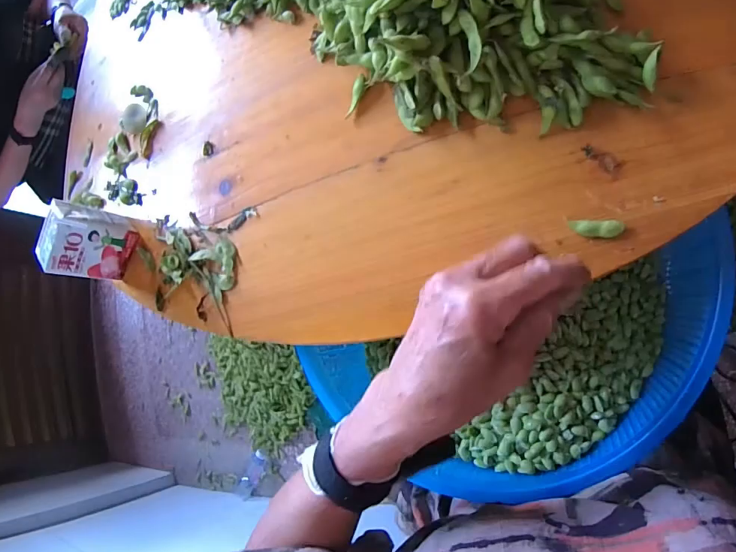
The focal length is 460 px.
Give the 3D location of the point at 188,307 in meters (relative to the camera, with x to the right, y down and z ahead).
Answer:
(-0.176, 0.030, 0.424)

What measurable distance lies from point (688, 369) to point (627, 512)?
0.428ft

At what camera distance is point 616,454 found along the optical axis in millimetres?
315

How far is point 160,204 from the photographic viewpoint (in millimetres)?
459

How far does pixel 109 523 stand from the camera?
102.4cm

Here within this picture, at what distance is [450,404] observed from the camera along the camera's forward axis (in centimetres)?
23.0

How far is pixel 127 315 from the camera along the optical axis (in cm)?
160.0

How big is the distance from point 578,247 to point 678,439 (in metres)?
0.234

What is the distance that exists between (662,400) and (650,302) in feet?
0.404

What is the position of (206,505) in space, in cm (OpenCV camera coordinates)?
(-53.0, 69.5, 123.6)

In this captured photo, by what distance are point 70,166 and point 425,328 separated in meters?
0.601

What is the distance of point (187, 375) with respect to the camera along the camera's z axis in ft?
4.656

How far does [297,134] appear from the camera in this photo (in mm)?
384

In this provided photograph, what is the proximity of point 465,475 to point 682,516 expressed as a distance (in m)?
0.207

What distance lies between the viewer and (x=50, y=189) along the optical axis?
824 mm

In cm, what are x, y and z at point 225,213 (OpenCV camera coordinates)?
(-13.4, -5.6, 41.4)

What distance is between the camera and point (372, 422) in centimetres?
25.6

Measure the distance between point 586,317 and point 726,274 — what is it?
14.9 centimetres
